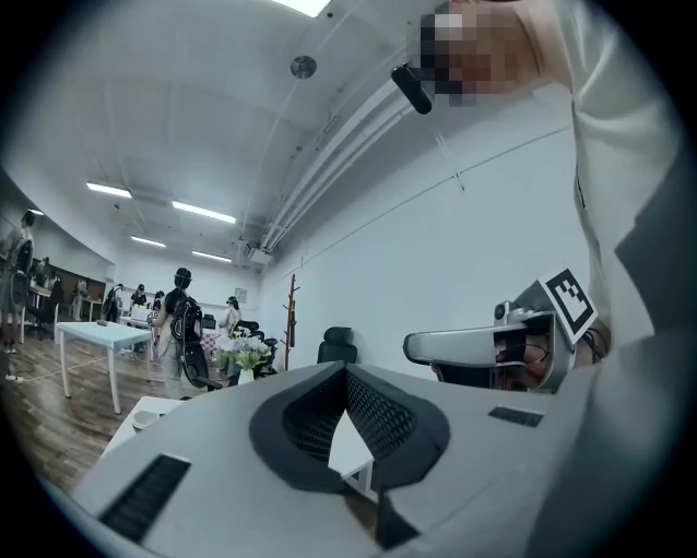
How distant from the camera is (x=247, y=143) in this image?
1.890 m

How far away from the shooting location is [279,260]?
4.176m

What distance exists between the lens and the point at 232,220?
8.046 feet

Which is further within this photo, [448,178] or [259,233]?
[259,233]

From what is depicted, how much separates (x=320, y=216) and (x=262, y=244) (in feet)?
6.017

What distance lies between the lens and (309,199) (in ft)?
6.668

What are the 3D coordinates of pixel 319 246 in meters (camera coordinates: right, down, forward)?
(-0.429, -0.487, 2.394)

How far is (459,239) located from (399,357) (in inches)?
34.84

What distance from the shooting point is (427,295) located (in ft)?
3.341

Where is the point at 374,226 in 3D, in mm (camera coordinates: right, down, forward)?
(248, -508, 1543)

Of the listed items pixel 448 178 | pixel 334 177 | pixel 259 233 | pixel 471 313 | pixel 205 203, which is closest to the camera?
pixel 471 313

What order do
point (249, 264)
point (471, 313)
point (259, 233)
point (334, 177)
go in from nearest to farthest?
1. point (471, 313)
2. point (334, 177)
3. point (259, 233)
4. point (249, 264)

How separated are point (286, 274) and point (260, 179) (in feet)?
6.453

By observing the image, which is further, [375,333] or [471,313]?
[375,333]

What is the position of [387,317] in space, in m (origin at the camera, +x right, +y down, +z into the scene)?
(0.300, 0.296, 1.238)

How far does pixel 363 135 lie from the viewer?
116.8 cm

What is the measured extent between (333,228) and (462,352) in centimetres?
219.2

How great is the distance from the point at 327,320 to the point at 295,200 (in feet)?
5.789

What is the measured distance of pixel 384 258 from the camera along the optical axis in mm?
1377

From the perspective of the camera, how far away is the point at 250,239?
4301 mm

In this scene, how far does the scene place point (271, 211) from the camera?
3.447 meters

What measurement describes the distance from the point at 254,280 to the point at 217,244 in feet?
6.293

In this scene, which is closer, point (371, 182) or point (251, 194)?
point (371, 182)
